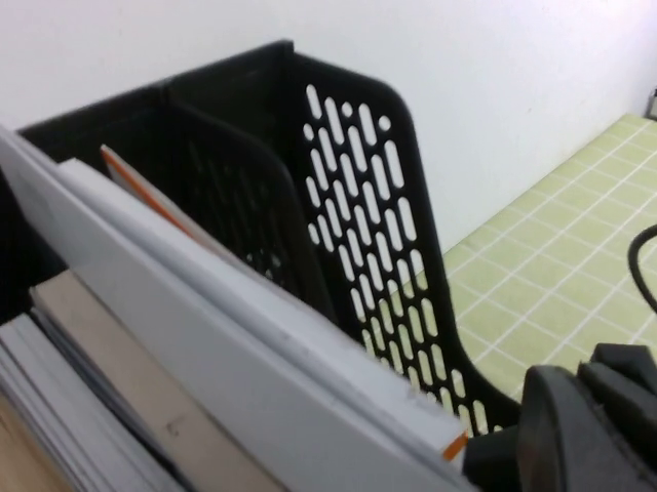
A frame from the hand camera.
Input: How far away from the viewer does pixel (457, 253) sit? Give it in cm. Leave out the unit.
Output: 70.8
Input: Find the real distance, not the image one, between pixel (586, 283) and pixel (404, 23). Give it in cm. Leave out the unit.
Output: 34.8
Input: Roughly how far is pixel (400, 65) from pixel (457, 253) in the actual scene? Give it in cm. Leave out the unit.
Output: 27.2
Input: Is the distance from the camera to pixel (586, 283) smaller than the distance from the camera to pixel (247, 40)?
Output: no
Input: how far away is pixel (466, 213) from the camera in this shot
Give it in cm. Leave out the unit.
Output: 70.0
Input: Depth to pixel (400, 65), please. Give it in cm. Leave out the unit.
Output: 50.0
